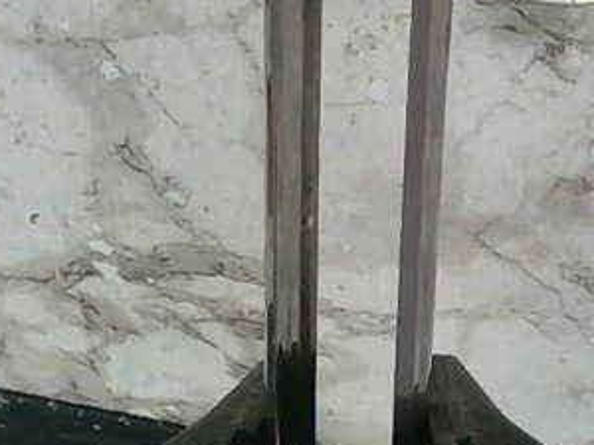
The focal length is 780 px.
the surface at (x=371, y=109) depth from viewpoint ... 23.9 centimetres
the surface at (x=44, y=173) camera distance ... 27.4 centimetres
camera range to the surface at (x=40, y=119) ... 26.4 centimetres
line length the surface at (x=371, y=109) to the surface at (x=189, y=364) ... 13.2 centimetres
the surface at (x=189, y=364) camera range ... 31.1 centimetres
